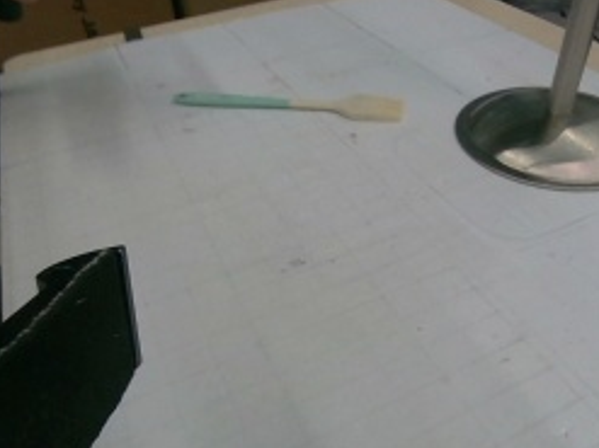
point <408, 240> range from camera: 31.6 centimeters
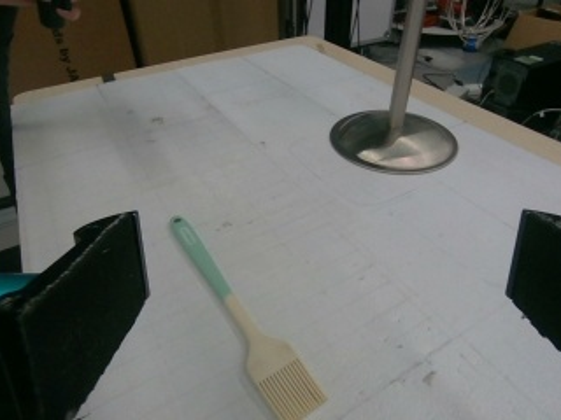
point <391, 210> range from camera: 34.7 centimeters
